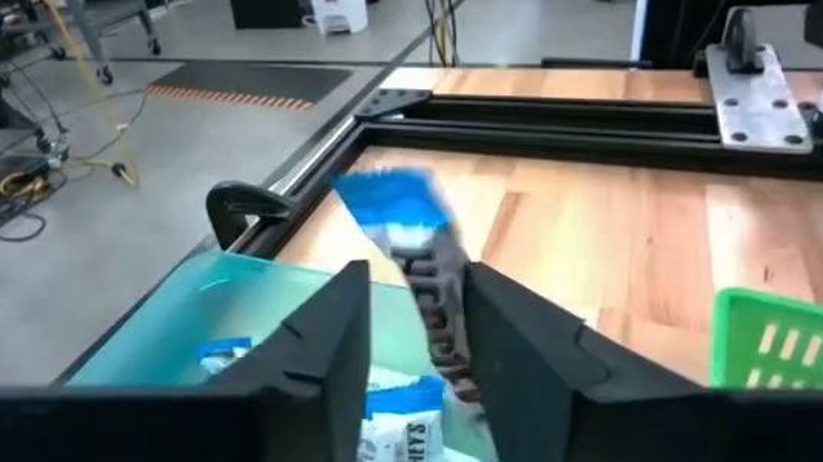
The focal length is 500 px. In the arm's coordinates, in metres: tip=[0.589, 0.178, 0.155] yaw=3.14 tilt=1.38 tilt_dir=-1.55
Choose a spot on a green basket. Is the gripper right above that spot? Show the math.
Green basket: at (788, 342)
Spot straight below the gripper: (418, 282)
Gap right in the image ≈ 0.142 m
Gap up in the image ≈ 0.056 m, ignoring height (the point only appears below the landing spot because of the viewpoint)
Image right, in the arm's axes = (cos(yaw), sin(yaw)) = (cos(3.14), sin(3.14)) = (-1.000, 0.002)
Image up, in the arm's axes = (-sin(yaw), cos(yaw)) = (-0.002, -1.000)
Move = gap right × image right + gap up × image up = 0.142 × (-1.000, 0.002) + 0.056 × (-0.002, -1.000) = (-0.142, -0.056) m
Target = tip + move = (0.589, 0.178) + (-0.142, -0.056) = (0.447, 0.122) m
Distance to move = √((-0.142)² + (-0.056)²) = 0.153 m
Lined up (within 0.02 m)? 0.153 ≥ 0.02, so no
